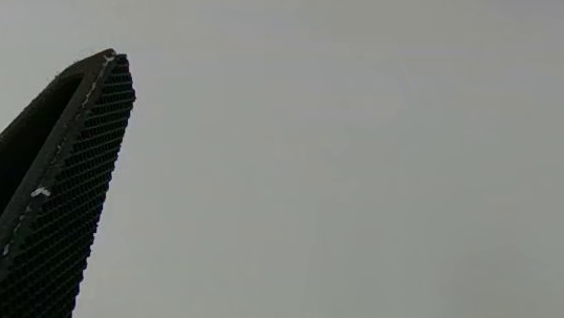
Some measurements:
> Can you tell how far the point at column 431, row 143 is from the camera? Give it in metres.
Estimated at 0.310 m.
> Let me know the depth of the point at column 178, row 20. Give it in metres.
0.389 m from the camera.
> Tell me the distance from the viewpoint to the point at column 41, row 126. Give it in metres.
Somewhere near 0.106 m.
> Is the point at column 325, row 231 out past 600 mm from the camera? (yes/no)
No.
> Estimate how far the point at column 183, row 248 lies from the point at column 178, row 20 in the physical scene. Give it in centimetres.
That's roughly 16.5 cm.
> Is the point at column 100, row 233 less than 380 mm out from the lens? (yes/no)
Yes.
